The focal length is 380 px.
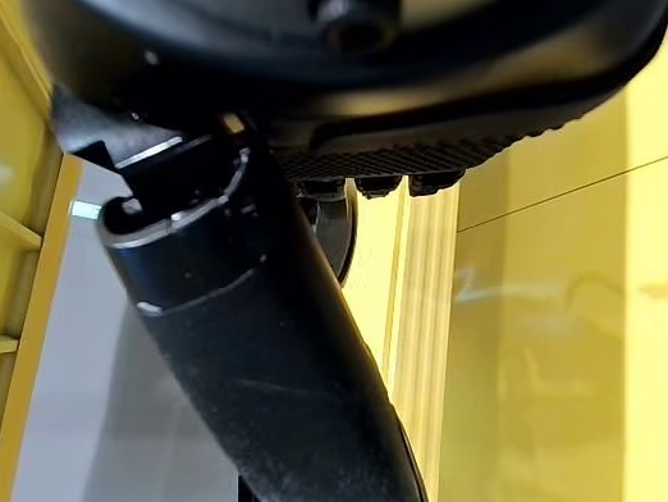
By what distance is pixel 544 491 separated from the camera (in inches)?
19.98

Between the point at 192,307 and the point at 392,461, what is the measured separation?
2.12 inches

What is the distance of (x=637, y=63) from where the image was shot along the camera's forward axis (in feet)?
0.181

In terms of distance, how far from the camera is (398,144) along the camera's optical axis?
65 mm

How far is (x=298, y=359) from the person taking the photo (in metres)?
0.065

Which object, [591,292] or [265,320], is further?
[591,292]

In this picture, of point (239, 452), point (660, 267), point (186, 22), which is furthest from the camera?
point (660, 267)

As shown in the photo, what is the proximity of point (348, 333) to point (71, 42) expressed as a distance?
0.060 metres

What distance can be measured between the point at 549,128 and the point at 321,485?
0.254 feet

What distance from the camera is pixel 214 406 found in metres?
0.067

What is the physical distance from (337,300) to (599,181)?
610mm

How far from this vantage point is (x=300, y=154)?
68mm

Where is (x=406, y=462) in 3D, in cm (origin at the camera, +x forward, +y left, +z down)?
(8.4, -1.7, 4.9)

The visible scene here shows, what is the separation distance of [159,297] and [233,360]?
0.63 inches

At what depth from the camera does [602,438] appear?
18.00 inches

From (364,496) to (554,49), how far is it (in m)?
0.084

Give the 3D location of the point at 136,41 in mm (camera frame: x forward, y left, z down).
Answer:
(47, 24, -25)

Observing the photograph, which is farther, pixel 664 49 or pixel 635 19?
pixel 664 49

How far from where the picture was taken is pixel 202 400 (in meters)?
0.067

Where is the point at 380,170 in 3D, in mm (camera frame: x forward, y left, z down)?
(79, -10, -16)

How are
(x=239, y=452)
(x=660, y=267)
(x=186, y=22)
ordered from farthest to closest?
(x=660, y=267)
(x=239, y=452)
(x=186, y=22)

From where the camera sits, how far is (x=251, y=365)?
6.4cm
